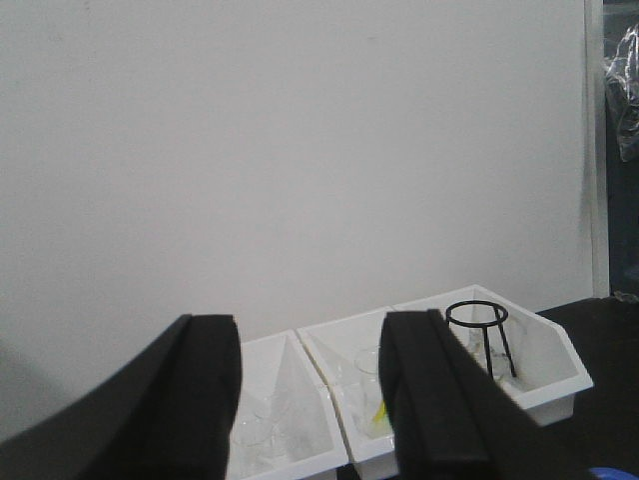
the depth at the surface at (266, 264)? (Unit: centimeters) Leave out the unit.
77.7

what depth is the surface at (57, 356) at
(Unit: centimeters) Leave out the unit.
72.4

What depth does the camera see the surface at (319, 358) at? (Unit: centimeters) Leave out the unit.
65.1

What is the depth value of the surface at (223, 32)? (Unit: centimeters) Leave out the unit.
69.6

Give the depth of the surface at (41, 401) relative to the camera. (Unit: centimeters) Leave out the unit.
73.1

